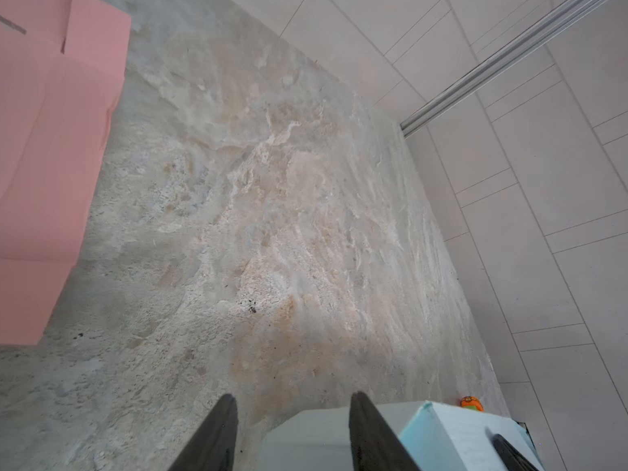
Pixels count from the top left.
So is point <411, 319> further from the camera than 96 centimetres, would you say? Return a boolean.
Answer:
False
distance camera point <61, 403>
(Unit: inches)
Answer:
4.7
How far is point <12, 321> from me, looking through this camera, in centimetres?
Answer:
10.4
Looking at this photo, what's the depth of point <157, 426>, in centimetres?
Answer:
14.4
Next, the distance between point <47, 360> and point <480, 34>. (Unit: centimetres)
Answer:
82.5
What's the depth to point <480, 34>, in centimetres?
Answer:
62.3
